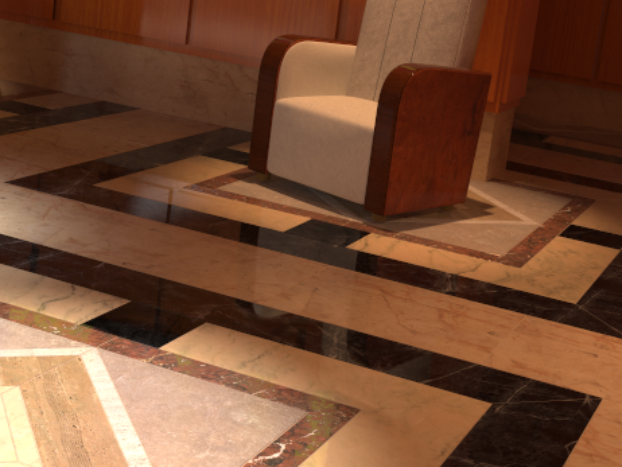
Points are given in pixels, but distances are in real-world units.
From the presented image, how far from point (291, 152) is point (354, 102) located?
32 centimetres

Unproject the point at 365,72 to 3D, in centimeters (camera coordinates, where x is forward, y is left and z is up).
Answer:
(491, -23, 67)

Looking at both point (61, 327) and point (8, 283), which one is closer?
point (61, 327)

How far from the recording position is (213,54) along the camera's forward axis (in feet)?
19.1

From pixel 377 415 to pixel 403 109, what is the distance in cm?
174

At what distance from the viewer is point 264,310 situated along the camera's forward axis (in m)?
3.40

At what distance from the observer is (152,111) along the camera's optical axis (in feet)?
19.8

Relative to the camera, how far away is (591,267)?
13.9ft

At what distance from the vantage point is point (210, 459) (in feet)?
8.23

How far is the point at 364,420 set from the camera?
278 centimetres

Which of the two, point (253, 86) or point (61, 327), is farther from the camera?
point (253, 86)

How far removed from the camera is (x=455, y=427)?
2.80 metres

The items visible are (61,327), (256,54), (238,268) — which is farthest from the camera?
(256,54)

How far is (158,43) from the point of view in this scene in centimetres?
594

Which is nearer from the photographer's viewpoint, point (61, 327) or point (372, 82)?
point (61, 327)

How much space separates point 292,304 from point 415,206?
119 centimetres

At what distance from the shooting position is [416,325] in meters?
3.44

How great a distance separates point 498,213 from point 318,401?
7.16 ft

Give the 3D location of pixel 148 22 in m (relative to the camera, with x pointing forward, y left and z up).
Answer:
(5.91, 0.81, 1.06)

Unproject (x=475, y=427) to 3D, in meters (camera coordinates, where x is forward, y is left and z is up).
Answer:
(2.82, -0.38, -0.44)

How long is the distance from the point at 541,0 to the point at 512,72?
7.12 feet

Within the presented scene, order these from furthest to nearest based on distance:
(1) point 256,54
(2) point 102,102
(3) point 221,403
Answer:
(2) point 102,102 > (1) point 256,54 > (3) point 221,403

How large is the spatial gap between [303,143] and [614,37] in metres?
3.22
